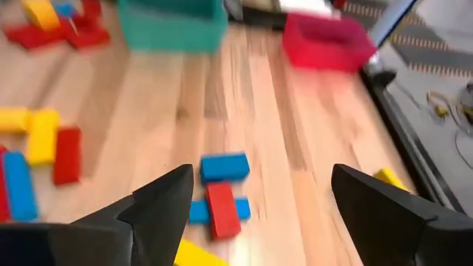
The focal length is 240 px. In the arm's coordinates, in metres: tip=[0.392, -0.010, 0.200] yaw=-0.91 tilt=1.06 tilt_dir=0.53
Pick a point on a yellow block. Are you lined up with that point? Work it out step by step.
Yellow block: at (45, 117)
Where the gripper would land if lowered vertically: (208, 264)
Gap right in the picture ≈ -0.225 m
Gap up in the picture ≈ 0.151 m
Picture right, in the arm's axes = (cos(yaw), sin(yaw)) = (cos(-0.91), sin(-0.91)) = (0.614, -0.790)
Picture up, in the arm's axes = (-sin(yaw), cos(yaw)) = (0.790, 0.614)
Move = gap right × picture right + gap up × picture up = -0.225 × (0.614, -0.790) + 0.151 × (0.790, 0.614) = (-0.019, 0.270) m
Target = tip + move = (0.392, -0.010) + (-0.019, 0.270) = (0.373, 0.260) m
Distance to move = √((-0.019)² + 0.270²) = 0.271 m
Lined up (within 0.02 m)? 0.271 ≥ 0.02, so no
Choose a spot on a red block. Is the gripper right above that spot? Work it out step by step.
Red block: at (224, 213)
Where the gripper would land if lowered vertically: (208, 264)
Gap right in the picture ≈ 0.011 m
Gap up in the picture ≈ 0.051 m
Picture right, in the arm's axes = (cos(yaw), sin(yaw)) = (cos(-0.91), sin(-0.91)) = (0.614, -0.790)
Picture up, in the arm's axes = (-sin(yaw), cos(yaw)) = (0.790, 0.614)
Move = gap right × picture right + gap up × picture up = 0.011 × (0.614, -0.790) + 0.051 × (0.790, 0.614) = (0.047, 0.023) m
Target = tip + move = (0.392, -0.010) + (0.047, 0.023) = (0.439, 0.013) m
Distance to move = √(0.047² + 0.023²) = 0.052 m
Lined up (within 0.02 m)? 0.052 ≥ 0.02, so no
